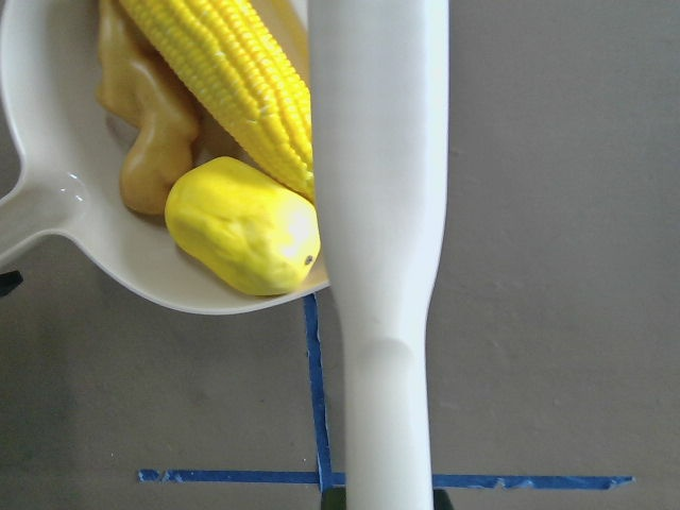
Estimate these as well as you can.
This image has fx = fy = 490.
**Question:** For this photo, is the spot at pixel (327, 438) or the spot at pixel (606, 261) closer to the camera?
**Answer:** spot at pixel (606, 261)

**Question:** Which of the spot at pixel (402, 46) and the spot at pixel (650, 211) is at the greater distance from the camera?
**Answer:** spot at pixel (650, 211)

**Question:** camera to the spot at pixel (220, 386) distance pls
Report lengths in mm.
**Answer:** 379

**Question:** Less than 830 mm from the camera: is that where the spot at pixel (491, 493) is? (yes/no)
**Answer:** yes

**Question:** What is the distance between the camera and the spot at pixel (633, 473) in mm?
**Answer:** 334

